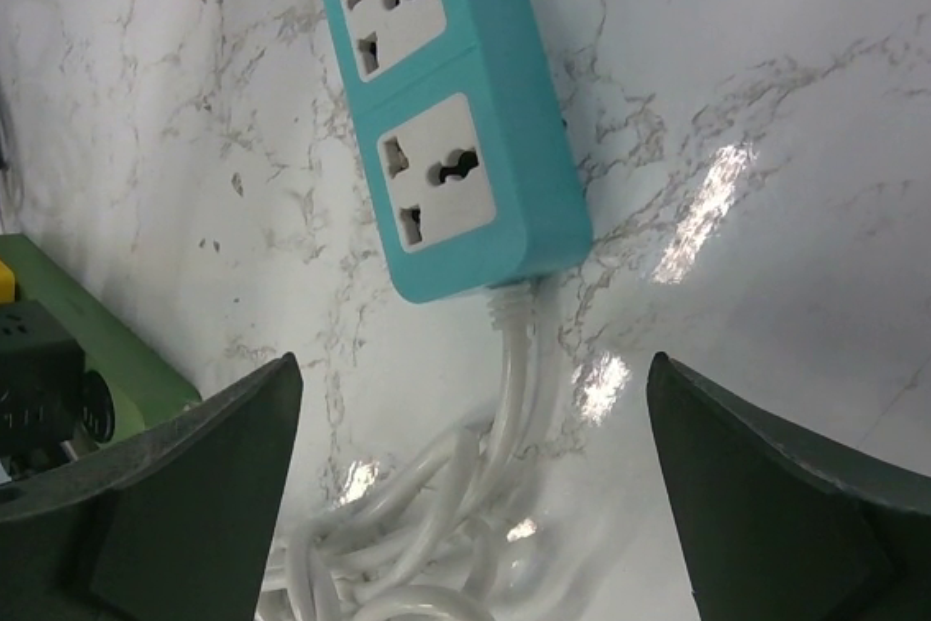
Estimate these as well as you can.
**If x increases rightward in the image, is the image x of the green power strip at <150, 391> minus the image x of the teal power strip at <475, 186> positive or negative? Answer in JSON.**
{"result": "negative"}

**Would the left-right distance between the teal power strip at <475, 186> and the green power strip at <150, 391> start shrinking if the teal power strip at <475, 186> rolled toward the left of the picture? Answer in JSON.**
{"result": "yes"}

**Towing the teal power strip at <475, 186> and the green power strip at <150, 391> away from the lens together, is the teal power strip at <475, 186> the trailing one? Answer in JSON.**
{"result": "yes"}

**Suppose a person claims the green power strip at <150, 391> is farther from the lens than the teal power strip at <475, 186>. Is that person wrong or right? Answer in JSON.**
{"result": "right"}

